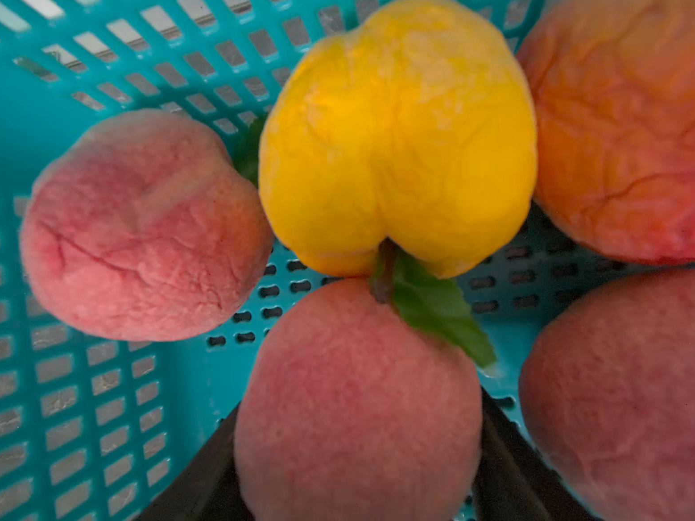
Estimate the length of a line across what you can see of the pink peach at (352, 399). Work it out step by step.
Actual span ≈ 5.9 cm
Opposite edges: (242, 399), (481, 399)
Span in the image = 481 - 242 = 239 px
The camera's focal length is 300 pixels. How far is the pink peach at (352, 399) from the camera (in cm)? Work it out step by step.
Depth = focal length · actual span / span in the image = 300 · 5.9 / 239 = 7.4 cm
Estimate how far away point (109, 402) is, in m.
0.120
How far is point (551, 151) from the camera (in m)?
0.073
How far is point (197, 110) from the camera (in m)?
0.112
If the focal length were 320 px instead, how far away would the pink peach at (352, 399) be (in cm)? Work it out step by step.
Depth = focal length · actual span / span in the image = 320 · 5.9 / 239 = 7.9 cm
